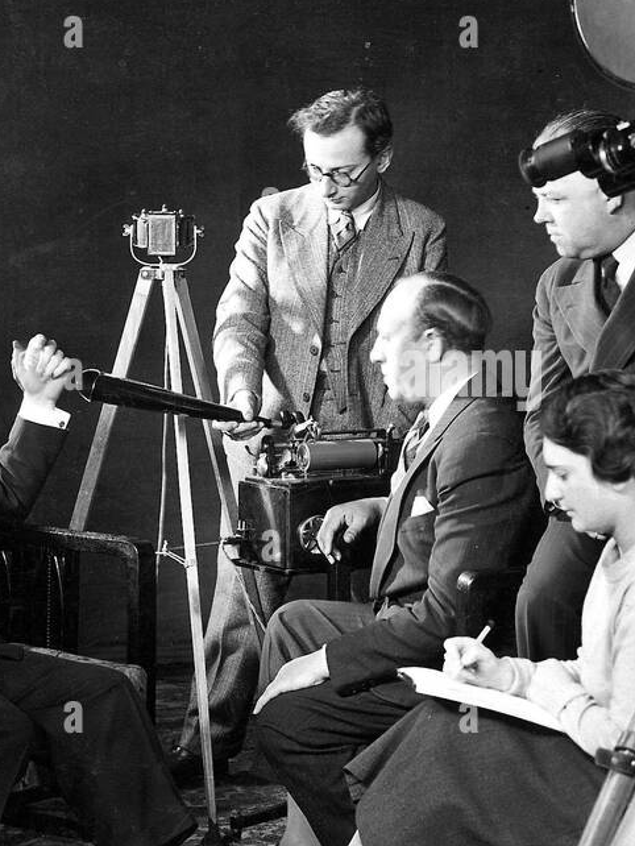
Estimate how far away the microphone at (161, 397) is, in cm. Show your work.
Opposite edges: (80, 379), (241, 423)
True span parallel to the image plane ≈ 38.1 cm
Apparent span = √((241 − 80)² + (423 − 379)²) = 167 px
Focal length ≈ 1630 px
Distance = focal length × true span / apparent span = 1630 × 38.1 / 167 = 371.9 cm
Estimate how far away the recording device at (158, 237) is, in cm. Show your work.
Opposite edges: (123, 232), (201, 232)
True span parallel to the image plane ≈ 19.7 cm
Apparent span = 201 − 123 = 78 px
Distance = focal length × true span / apparent span = 1630 × 19.7 / 78 = 411.7 cm
